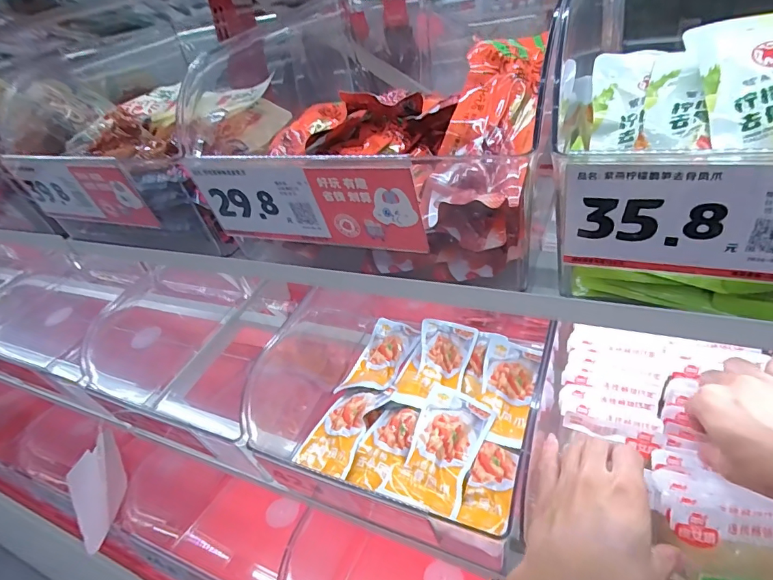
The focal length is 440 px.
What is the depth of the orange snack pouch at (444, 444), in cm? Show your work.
Edge pixels: (460, 392), (415, 507)
Actual size ≈ 11.9 cm
Apparent size = √((460 - 415)² + (507 - 392)²) = 123 px
Distance = focal length × actual size / apparent size = 440 × 11.9 / 123 = 42.6 cm
